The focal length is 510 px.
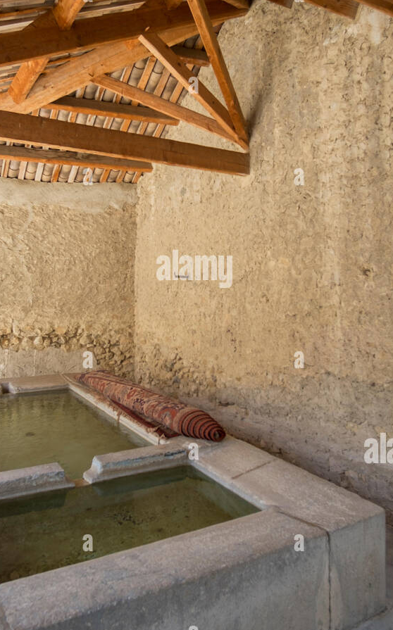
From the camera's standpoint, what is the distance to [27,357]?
7.32m

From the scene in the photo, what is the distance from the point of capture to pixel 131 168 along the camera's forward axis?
6922 mm

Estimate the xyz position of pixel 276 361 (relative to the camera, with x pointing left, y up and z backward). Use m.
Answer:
(-0.71, -0.41, -4.55)

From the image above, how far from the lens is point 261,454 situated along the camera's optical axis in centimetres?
330

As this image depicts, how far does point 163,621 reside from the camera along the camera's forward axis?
1.84m

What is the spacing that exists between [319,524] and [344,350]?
68.3 inches

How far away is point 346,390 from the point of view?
379 cm

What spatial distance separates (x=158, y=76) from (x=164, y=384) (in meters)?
3.78

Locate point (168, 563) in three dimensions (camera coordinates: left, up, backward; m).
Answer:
(0.11, -0.95, -1.99)

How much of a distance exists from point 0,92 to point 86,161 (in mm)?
1284

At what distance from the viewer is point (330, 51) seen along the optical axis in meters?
3.99

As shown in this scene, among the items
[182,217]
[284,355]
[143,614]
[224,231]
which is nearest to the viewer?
[143,614]

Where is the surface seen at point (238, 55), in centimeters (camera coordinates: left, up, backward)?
(-44, 276, -537)

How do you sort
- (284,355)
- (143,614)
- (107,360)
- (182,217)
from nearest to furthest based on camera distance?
(143,614), (284,355), (182,217), (107,360)

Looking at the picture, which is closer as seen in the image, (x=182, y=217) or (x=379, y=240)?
(x=379, y=240)

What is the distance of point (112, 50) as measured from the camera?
4441 millimetres

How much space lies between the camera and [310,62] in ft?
13.9

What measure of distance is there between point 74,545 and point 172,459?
95 centimetres

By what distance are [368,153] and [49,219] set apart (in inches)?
199

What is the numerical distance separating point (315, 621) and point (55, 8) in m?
4.19

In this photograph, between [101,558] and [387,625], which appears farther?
[387,625]

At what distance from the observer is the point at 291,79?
4.47 metres

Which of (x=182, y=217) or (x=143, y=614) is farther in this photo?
(x=182, y=217)
